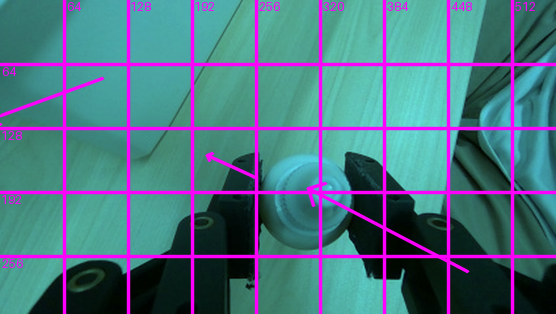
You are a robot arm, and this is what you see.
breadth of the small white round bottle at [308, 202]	2.8 cm
